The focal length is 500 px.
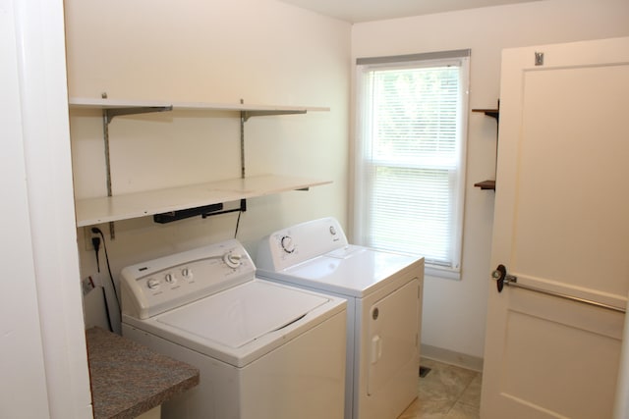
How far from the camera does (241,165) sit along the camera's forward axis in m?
2.72

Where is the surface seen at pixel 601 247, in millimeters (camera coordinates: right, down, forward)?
(1295, 173, 2236)

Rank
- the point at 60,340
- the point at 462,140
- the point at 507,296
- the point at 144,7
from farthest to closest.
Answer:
the point at 462,140
the point at 507,296
the point at 144,7
the point at 60,340

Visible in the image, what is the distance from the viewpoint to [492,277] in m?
2.56

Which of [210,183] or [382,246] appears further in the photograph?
[382,246]

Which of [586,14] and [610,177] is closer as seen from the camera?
[610,177]

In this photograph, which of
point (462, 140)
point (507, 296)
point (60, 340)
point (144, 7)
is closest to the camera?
point (60, 340)

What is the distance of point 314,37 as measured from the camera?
3.11 metres

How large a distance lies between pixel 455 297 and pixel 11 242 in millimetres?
3147

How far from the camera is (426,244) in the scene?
3400 millimetres

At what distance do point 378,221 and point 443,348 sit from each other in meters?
0.99

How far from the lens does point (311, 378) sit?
2031mm

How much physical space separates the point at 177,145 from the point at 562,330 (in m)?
2.05

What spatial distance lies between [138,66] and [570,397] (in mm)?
2547

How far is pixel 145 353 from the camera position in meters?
1.79

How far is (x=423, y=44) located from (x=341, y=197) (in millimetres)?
1163

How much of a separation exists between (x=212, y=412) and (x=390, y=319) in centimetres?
111

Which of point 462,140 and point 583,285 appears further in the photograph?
point 462,140

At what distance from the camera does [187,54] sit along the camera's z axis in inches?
92.1

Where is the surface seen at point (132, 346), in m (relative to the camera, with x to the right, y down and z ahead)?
(-0.68, 0.51, 1.85)

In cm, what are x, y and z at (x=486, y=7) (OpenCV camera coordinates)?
(102, -120, 295)

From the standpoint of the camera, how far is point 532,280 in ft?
8.02

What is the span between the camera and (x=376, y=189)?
3535 mm
